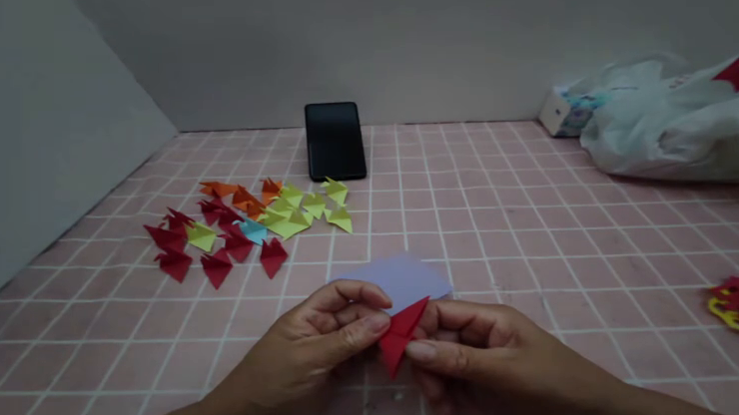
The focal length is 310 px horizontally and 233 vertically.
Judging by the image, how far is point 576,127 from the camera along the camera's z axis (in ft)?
1.548

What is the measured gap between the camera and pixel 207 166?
1.617 ft

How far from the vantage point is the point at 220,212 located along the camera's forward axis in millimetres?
371

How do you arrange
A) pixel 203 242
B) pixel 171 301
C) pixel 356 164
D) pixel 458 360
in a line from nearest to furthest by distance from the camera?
pixel 458 360
pixel 171 301
pixel 203 242
pixel 356 164

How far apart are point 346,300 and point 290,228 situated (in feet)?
0.589

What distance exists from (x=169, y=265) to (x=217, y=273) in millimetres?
53

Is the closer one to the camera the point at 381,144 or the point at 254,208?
the point at 254,208

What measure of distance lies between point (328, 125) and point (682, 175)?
459 millimetres

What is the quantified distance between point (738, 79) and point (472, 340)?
19.81 inches

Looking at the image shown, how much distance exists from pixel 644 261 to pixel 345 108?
0.456 metres

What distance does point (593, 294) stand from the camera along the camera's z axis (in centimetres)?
26.1

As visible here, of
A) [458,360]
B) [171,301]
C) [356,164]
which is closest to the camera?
[458,360]

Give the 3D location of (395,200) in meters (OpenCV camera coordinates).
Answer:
(0.034, -0.011, 0.396)

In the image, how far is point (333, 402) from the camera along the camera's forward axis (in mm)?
204

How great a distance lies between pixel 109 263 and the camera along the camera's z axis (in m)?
0.344

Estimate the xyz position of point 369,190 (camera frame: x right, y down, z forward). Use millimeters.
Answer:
(2, -28, 416)

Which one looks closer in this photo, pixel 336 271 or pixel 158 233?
pixel 336 271

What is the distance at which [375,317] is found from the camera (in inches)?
7.39

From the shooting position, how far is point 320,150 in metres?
0.449

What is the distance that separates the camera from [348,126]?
0.471m

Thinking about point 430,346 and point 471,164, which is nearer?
point 430,346

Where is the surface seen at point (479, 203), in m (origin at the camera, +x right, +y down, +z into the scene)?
(0.137, -0.007, 0.380)

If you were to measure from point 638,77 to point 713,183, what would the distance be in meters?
0.221
